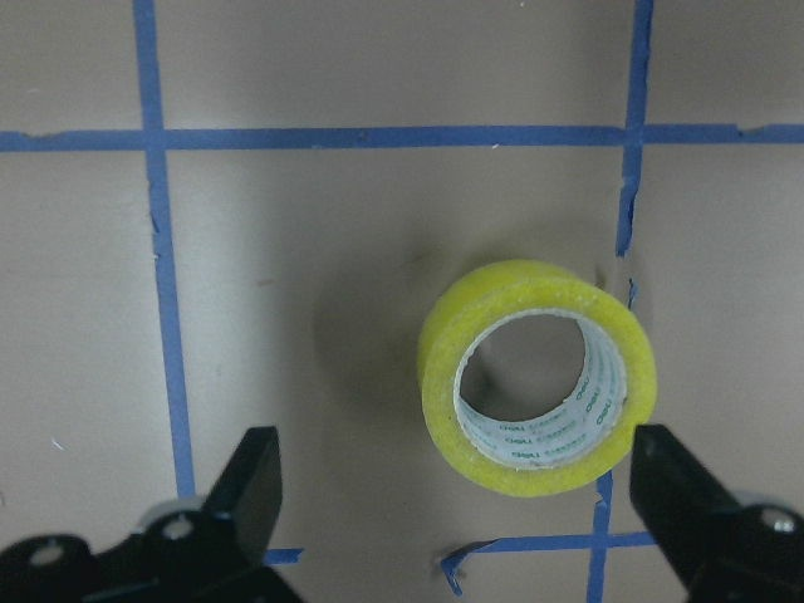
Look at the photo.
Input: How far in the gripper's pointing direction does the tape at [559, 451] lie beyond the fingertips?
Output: 13.4 cm
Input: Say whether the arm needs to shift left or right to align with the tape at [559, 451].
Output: Right
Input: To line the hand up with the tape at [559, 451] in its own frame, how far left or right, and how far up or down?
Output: Right 6.1 cm, down 6.8 cm
